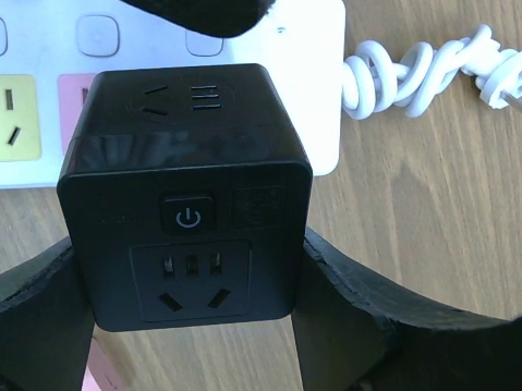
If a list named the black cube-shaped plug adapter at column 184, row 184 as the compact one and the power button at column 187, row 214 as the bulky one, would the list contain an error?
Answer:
yes
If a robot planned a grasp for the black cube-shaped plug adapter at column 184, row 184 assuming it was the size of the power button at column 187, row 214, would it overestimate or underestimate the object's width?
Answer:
underestimate
